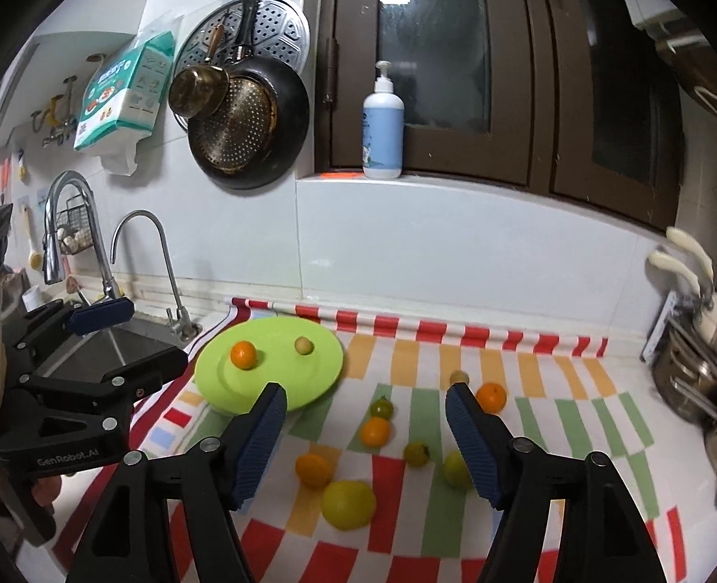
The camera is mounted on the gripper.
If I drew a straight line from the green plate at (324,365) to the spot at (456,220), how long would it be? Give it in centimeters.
around 28.2 cm
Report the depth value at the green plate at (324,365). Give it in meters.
around 0.391 m
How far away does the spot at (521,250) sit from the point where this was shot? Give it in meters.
around 0.390 m
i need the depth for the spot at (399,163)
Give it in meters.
around 0.400 m
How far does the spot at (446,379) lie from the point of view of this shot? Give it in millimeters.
around 383 mm
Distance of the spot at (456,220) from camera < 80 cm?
yep
